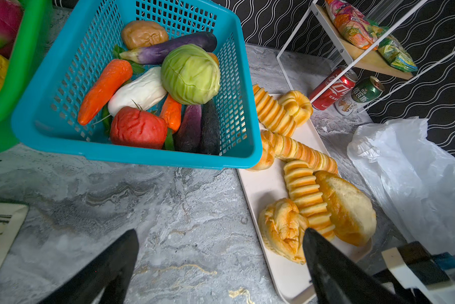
Based on the photo, which is closer to the gripper's fingertips: the cabbage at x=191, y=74 or the carrot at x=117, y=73? the cabbage
If the gripper moves 0.2 m forward, will its fingertips undershoot the blue basket at x=46, y=127? (Y/N) N
Going by the picture alone, is the carrot up or down from the blue basket at x=46, y=127? One word. up
With the blue basket at x=46, y=127 as reference, answer right or left: where is the red vegetable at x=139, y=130 in the image? right
